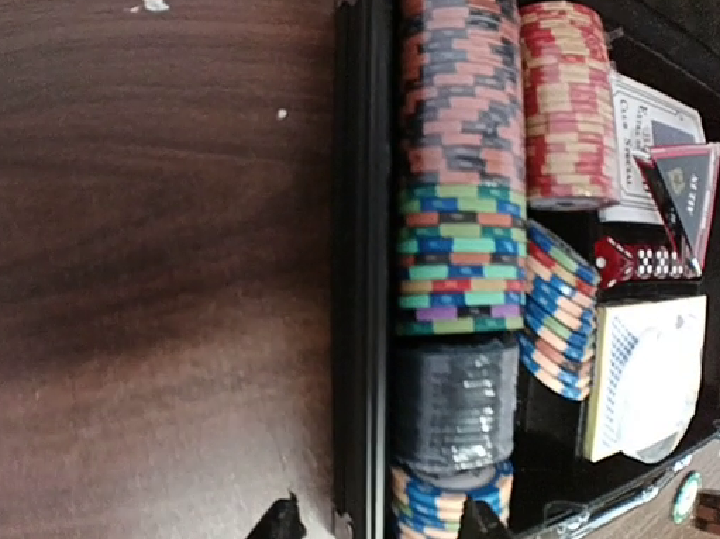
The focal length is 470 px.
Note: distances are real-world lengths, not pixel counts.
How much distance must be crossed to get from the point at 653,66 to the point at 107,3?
0.211 meters

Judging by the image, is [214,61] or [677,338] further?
[677,338]

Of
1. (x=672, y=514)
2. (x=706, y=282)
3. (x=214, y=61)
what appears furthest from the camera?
(x=672, y=514)

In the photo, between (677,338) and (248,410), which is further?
(677,338)

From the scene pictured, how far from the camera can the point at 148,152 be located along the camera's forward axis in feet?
0.410

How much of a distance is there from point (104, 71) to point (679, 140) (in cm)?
23.4

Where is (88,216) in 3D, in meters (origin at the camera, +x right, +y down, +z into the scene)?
(-0.077, -0.015, 0.119)

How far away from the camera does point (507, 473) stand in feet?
0.428

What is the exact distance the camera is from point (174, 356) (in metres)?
0.130

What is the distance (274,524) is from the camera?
79mm

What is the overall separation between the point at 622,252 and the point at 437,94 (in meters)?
0.102

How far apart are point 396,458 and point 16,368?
115 mm

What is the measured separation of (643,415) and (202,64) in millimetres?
217

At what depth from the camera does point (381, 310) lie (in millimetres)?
120

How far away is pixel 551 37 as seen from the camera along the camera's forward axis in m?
0.134

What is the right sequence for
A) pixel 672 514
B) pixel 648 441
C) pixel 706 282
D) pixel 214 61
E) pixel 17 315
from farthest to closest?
pixel 672 514
pixel 706 282
pixel 648 441
pixel 214 61
pixel 17 315

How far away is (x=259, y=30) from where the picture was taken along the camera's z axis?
136mm

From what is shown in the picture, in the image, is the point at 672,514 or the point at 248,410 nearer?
the point at 248,410

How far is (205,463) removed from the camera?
0.439 feet

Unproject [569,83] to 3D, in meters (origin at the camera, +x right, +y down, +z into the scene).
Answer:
(0.067, -0.060, 0.133)

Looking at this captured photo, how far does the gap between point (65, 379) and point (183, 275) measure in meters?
0.047

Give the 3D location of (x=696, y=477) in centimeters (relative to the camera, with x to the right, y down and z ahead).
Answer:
(24.5, 15.2, 26.3)

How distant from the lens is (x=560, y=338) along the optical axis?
0.454 ft
